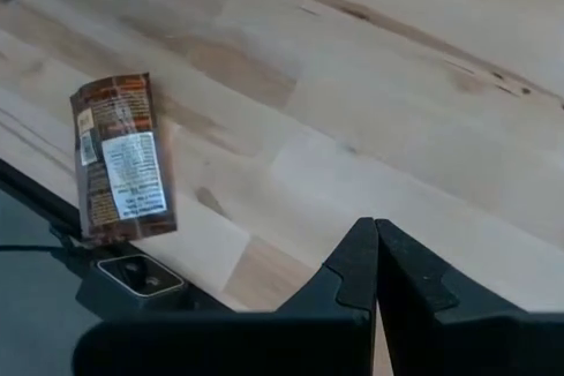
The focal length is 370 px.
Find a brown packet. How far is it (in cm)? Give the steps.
Pixel: (123, 175)
Edge pixels: (114, 76), (130, 239)
Size in pixels = √((130 - 114)² + (239 - 76)²) = 164 px
True size ≈ 12.7 cm
Distance = focal length · true size / size in pixels = 370 · 12.7 / 164 = 28.7 cm
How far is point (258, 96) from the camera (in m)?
0.28
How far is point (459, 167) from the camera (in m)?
0.25
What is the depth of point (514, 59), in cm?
25.5
